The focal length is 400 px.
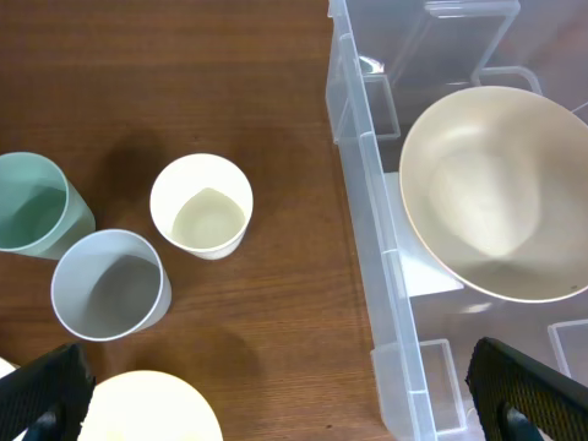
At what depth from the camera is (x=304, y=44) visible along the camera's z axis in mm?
453

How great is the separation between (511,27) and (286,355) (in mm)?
376

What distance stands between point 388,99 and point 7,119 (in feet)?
1.300

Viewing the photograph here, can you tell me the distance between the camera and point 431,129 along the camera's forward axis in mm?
389

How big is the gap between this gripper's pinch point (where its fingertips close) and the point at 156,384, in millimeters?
262

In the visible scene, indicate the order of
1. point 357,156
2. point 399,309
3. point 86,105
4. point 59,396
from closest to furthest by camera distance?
point 59,396, point 399,309, point 357,156, point 86,105

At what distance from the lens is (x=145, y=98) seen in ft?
1.357

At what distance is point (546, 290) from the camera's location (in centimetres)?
31.4

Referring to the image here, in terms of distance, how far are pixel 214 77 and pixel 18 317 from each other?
299mm

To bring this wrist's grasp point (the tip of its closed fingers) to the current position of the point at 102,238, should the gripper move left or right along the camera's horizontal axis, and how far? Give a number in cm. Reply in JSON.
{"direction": "left", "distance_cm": 13.7}

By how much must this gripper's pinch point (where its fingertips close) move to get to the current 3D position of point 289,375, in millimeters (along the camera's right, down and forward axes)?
(-1, 101, 250)

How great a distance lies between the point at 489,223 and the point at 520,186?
4.9cm

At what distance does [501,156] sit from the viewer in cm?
39.7

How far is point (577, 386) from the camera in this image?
0.228 feet

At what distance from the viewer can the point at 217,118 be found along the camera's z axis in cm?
41.4

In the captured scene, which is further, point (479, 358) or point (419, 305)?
point (419, 305)

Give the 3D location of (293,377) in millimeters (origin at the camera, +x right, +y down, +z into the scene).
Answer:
(-1, 137, 345)

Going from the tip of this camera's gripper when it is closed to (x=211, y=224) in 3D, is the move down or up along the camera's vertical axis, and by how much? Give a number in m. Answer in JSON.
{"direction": "up", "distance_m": 0.030}

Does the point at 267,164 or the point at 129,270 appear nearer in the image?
the point at 129,270

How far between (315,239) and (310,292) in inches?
2.00

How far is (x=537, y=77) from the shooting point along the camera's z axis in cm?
45.3

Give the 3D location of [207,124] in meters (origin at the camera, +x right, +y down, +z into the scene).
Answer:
(-0.090, -0.100, 0.411)

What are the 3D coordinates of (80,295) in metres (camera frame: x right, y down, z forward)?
(-0.164, 0.058, 0.300)

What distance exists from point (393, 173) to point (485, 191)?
0.292 feet

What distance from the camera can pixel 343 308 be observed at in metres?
0.367

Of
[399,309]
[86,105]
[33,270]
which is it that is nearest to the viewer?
[399,309]

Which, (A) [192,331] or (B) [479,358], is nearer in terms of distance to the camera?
(B) [479,358]
